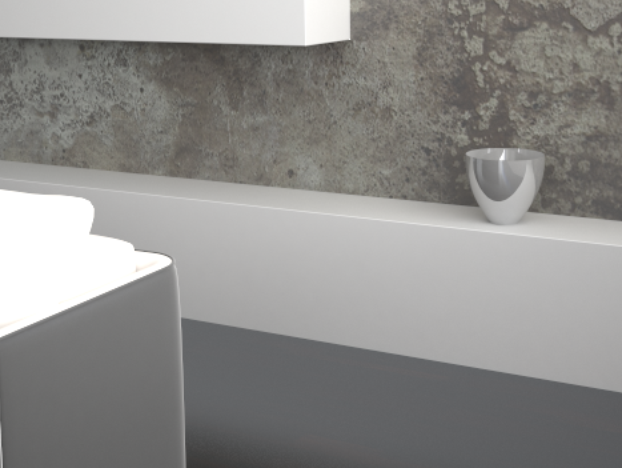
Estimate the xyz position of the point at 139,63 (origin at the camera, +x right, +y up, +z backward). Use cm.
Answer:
(-59, 58, -397)

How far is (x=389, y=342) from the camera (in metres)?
3.40

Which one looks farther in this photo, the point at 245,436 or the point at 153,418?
the point at 245,436

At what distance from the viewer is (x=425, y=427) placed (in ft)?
9.45

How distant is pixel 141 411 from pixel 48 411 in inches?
8.6

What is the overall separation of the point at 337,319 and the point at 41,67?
5.02ft

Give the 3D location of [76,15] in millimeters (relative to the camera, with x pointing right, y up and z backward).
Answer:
(-753, 700, -3708)

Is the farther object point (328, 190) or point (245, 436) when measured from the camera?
point (328, 190)

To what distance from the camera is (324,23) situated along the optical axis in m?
3.41

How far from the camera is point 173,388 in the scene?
5.96ft

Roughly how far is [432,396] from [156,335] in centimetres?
145

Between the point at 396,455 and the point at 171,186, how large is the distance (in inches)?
57.2

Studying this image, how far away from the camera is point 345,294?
11.3ft

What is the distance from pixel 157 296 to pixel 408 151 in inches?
74.9

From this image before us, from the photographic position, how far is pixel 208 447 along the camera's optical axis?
2.77 m

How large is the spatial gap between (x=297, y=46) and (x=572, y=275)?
1153 mm

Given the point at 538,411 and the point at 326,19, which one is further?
the point at 326,19

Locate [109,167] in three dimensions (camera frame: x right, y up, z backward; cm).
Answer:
(-71, 24, -412)

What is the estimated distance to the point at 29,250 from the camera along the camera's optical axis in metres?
1.58

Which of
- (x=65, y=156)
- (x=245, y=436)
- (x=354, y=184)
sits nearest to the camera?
(x=245, y=436)

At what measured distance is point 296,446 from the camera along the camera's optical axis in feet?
9.11

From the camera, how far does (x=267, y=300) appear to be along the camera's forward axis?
3.57 meters

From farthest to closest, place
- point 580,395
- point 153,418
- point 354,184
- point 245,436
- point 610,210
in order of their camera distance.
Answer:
1. point 354,184
2. point 610,210
3. point 580,395
4. point 245,436
5. point 153,418
